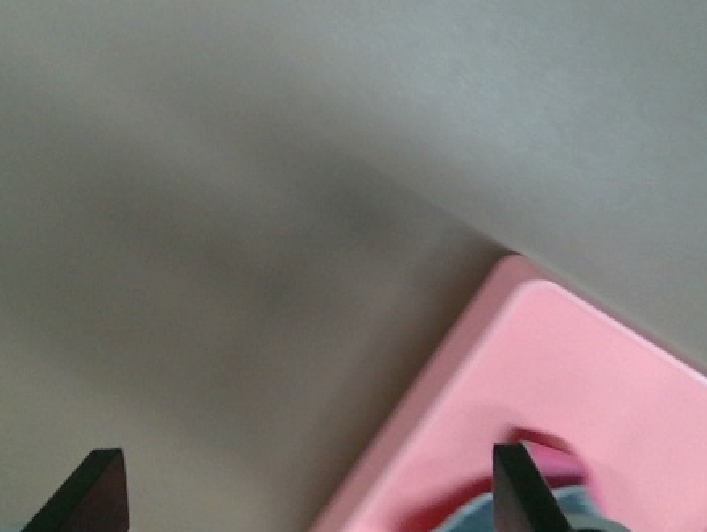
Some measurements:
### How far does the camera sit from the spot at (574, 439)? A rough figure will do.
about 17 inches

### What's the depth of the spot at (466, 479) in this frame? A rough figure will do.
about 18 inches

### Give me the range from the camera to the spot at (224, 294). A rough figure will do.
about 17 inches

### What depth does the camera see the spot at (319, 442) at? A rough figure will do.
about 18 inches

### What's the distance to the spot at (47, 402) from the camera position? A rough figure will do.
about 19 inches

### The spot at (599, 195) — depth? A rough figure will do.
about 16 inches

